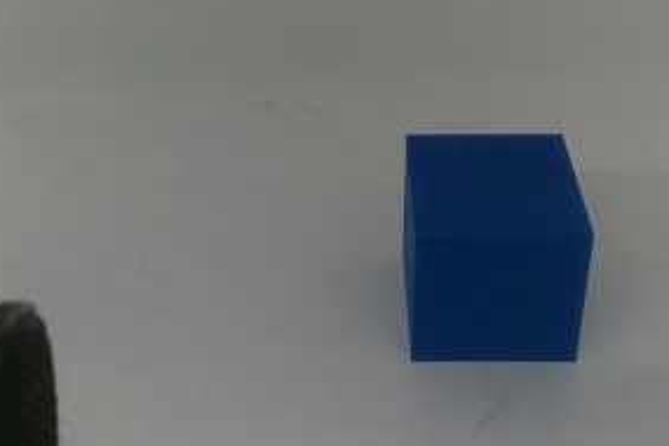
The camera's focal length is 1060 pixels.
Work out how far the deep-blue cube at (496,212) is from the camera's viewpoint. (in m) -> 0.302 meters
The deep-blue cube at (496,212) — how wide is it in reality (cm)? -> 5.1 centimeters
